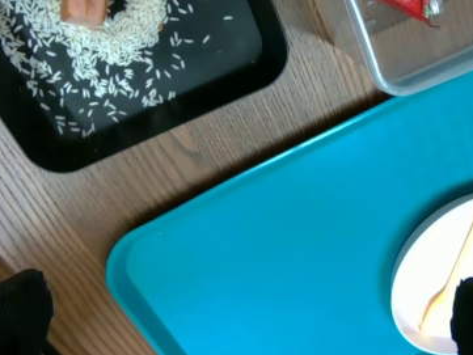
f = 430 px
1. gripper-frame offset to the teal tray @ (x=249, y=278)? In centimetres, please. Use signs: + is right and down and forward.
-0.3, 20.6, 21.9
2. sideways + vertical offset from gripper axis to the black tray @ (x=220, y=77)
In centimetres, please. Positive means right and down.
-2.4, 2.3
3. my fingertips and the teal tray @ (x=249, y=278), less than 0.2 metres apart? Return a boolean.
false
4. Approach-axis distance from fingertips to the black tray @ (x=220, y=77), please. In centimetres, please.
23.3
